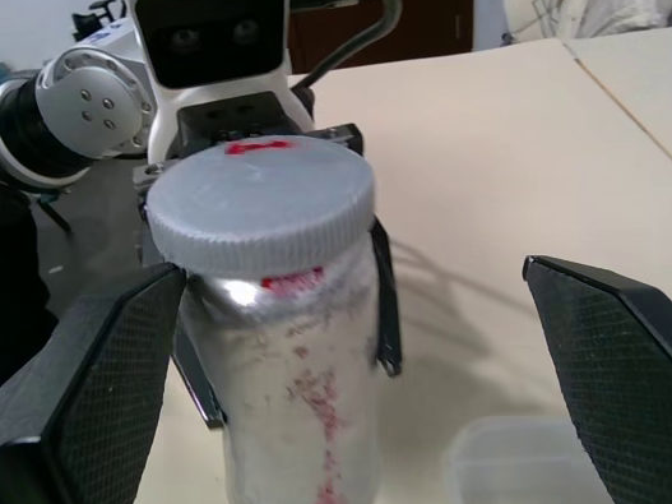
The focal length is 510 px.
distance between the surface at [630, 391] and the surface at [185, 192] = 3.3 inches
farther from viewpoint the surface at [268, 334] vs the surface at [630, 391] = the surface at [268, 334]
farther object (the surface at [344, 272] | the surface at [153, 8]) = the surface at [153, 8]
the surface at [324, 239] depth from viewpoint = 3.5 inches
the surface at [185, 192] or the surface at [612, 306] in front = the surface at [612, 306]
